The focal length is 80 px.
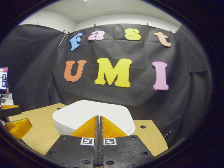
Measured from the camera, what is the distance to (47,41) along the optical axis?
675mm

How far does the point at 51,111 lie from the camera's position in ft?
1.690

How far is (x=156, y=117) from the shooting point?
600mm

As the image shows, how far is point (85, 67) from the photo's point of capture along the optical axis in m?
0.765

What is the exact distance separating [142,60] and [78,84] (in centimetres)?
72.9

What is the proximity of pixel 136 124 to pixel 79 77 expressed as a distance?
816 mm

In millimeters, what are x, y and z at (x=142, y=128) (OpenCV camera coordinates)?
(293, 431, 499)

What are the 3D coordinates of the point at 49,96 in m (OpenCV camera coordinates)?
(-0.970, 0.221, 0.852)

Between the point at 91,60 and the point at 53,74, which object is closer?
the point at 91,60

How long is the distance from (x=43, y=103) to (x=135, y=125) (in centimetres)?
131.0

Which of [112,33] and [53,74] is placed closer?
[112,33]

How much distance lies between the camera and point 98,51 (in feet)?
2.460

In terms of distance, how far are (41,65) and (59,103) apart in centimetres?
74.0

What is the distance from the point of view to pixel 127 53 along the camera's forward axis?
685 millimetres

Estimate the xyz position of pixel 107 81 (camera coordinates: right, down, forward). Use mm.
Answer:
(-43, -27, 710)

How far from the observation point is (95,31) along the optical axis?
31.13 inches

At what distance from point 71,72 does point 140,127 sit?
101.9 centimetres

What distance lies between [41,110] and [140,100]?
0.996 m

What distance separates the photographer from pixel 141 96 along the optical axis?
0.628m

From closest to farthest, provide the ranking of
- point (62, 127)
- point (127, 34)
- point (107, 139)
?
point (107, 139), point (62, 127), point (127, 34)

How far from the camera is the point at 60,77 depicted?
83.8 centimetres

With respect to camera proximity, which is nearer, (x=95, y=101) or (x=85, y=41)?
(x=95, y=101)

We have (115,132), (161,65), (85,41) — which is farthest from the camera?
(85,41)
